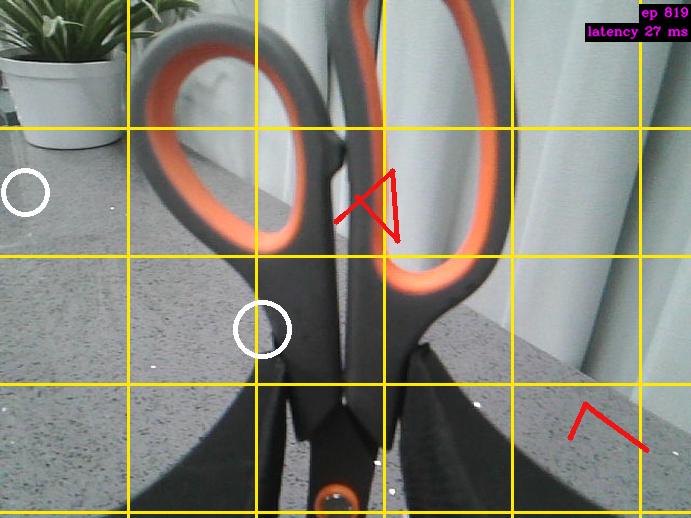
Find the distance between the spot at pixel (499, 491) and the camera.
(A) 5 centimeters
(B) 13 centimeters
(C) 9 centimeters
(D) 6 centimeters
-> (D)
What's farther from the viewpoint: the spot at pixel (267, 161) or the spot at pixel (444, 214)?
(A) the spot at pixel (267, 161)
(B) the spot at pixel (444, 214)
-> (A)
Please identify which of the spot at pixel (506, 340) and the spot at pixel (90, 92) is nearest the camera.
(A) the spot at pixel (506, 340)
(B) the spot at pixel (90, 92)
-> (A)
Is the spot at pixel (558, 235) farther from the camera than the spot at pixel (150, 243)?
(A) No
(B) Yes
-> (A)
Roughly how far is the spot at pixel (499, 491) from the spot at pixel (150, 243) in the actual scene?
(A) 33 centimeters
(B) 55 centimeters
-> (B)
